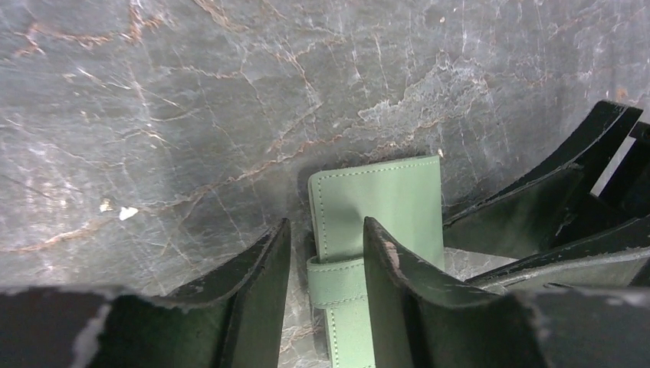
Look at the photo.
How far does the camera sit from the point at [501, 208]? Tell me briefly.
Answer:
18.8 cm.
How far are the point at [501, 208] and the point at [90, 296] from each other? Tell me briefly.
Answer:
About 19.6 cm, straight-line.
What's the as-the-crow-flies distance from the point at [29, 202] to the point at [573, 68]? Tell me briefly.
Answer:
About 33.1 cm.
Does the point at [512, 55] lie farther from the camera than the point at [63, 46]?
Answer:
yes
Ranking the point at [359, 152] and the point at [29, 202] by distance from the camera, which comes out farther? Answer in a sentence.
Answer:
The point at [359, 152] sits farther back.
